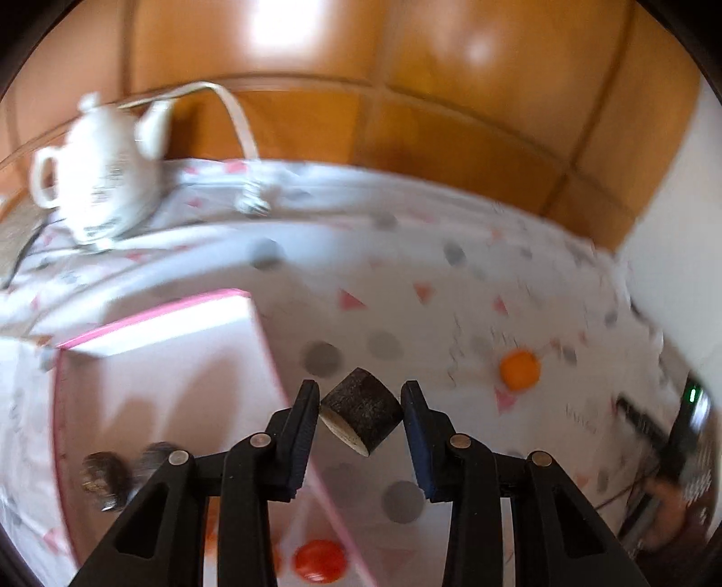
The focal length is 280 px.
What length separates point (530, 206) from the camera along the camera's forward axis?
42.9cm

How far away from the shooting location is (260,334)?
17.0 cm

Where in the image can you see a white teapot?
(99, 172)

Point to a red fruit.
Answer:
(318,560)

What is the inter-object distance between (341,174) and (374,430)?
13.66 inches

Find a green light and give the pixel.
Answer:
(692, 394)

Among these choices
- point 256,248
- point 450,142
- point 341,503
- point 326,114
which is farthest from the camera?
point 450,142

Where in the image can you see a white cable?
(235, 118)

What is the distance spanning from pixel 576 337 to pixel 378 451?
31.5cm

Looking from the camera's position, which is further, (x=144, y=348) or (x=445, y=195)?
(x=445, y=195)

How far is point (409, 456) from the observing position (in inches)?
6.56

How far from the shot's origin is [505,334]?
0.865 feet

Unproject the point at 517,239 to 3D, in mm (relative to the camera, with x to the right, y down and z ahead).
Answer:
(229, -107, 341)

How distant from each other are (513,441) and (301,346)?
0.190 m

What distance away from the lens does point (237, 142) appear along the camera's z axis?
311 mm

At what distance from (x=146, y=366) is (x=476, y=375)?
26.8 cm

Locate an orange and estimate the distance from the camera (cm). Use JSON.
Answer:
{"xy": [519, 370], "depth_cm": 21.3}

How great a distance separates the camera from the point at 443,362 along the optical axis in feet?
0.733

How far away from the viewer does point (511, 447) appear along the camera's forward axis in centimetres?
18.2

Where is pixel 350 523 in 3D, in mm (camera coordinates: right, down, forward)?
(-5, 125, 131)

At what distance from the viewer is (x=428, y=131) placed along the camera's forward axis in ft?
1.076

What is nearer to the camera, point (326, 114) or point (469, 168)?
point (326, 114)
